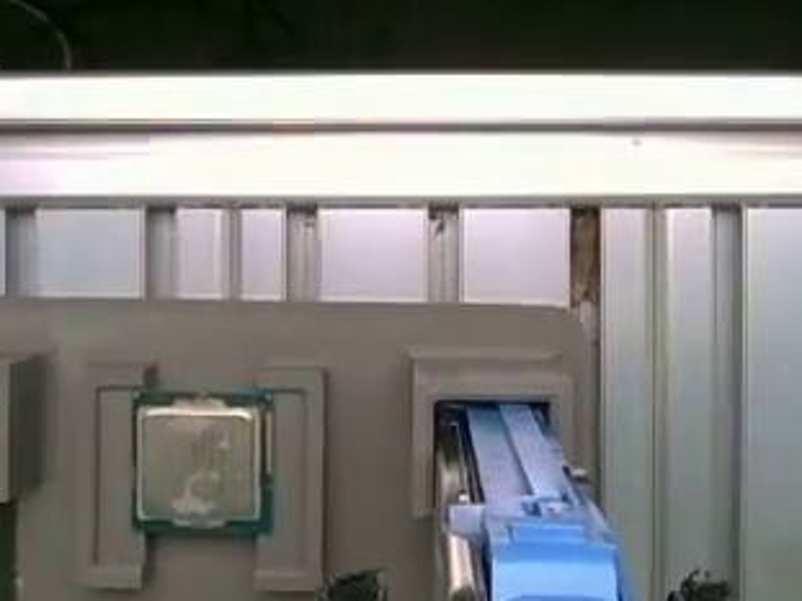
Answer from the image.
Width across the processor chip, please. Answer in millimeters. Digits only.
35
